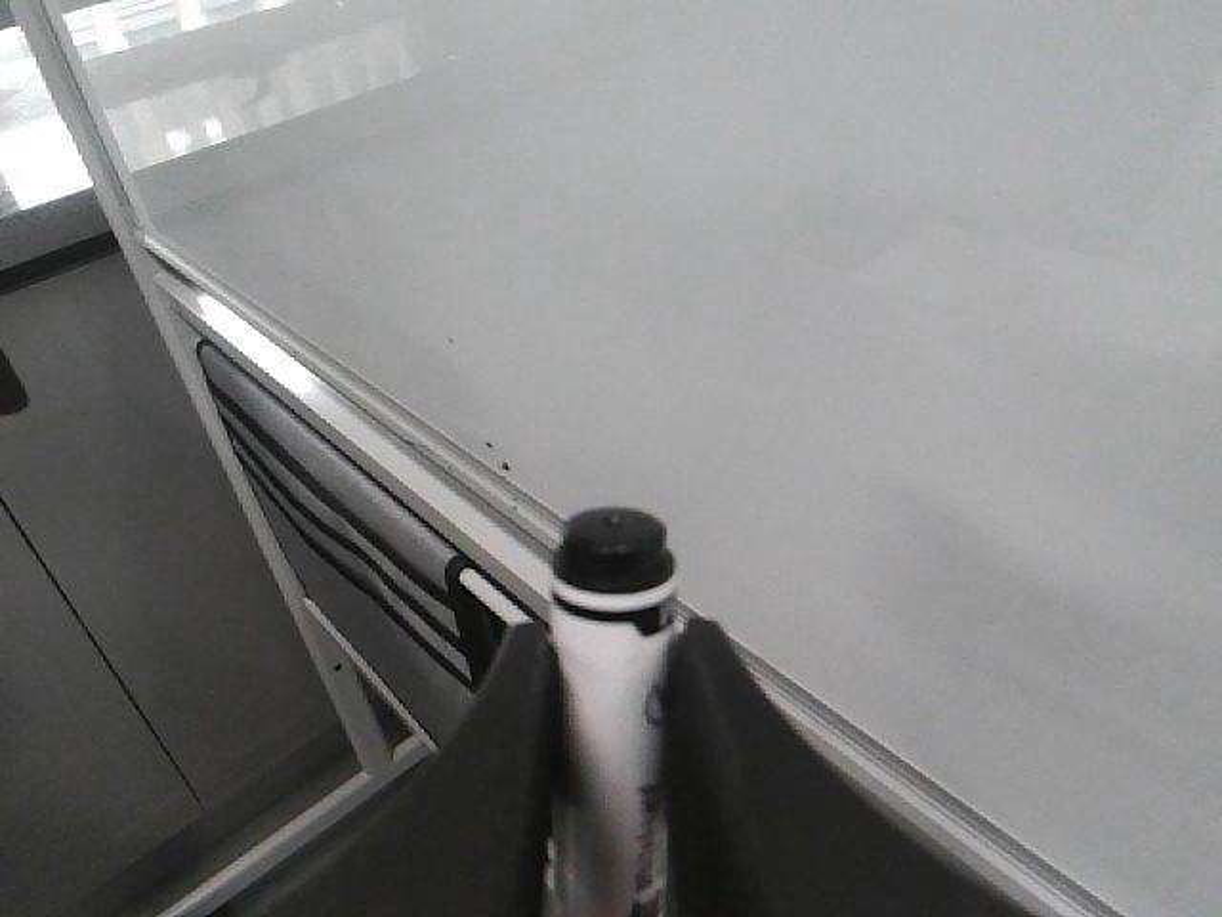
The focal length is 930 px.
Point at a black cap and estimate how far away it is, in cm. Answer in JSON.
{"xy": [613, 545], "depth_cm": 10.5}
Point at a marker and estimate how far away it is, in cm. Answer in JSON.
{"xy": [613, 587], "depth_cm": 10.4}
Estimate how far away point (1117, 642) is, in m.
0.184
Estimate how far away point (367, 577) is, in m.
0.634
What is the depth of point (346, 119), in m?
0.341
